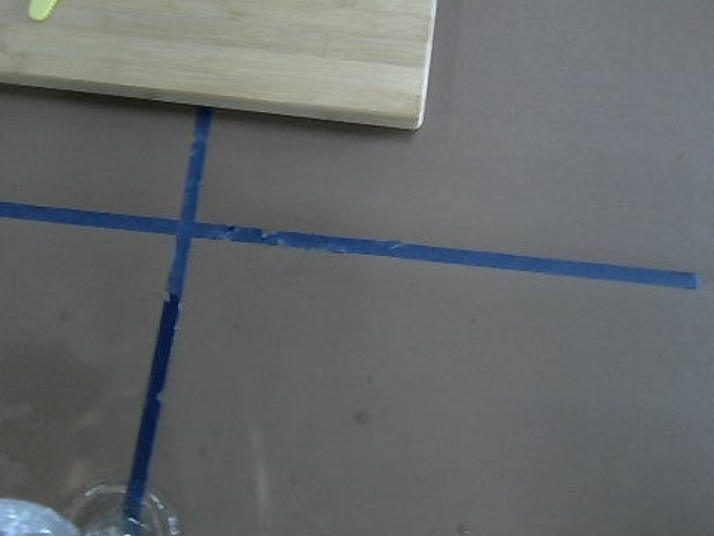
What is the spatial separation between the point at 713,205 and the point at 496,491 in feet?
0.75

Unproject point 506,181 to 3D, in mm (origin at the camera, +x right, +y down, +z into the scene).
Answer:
(97, -56, 444)

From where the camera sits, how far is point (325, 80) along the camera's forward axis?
1.449ft

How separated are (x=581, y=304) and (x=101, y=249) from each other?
0.991 ft

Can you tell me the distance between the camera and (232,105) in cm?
44.8

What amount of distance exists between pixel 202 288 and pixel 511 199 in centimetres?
20.3

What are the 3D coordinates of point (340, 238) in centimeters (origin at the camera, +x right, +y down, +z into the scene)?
(-1.0, -1.9, 43.7)

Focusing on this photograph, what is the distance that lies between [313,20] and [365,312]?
19.4 centimetres

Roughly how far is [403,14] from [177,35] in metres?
0.15

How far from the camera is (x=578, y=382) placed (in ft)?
1.37

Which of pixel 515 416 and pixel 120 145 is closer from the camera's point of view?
pixel 515 416

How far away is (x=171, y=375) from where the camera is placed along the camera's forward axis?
1.383ft

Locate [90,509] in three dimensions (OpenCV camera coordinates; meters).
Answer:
(-0.154, 0.140, 0.407)

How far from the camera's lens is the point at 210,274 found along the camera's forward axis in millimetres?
433

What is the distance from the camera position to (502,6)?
18.48 inches

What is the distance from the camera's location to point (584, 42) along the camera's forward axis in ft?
1.52

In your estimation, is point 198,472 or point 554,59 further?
point 554,59

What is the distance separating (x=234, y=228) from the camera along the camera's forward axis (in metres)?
0.44

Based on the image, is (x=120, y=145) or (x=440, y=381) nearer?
(x=440, y=381)

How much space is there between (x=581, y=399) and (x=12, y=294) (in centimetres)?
35.4

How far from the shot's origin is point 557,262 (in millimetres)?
433
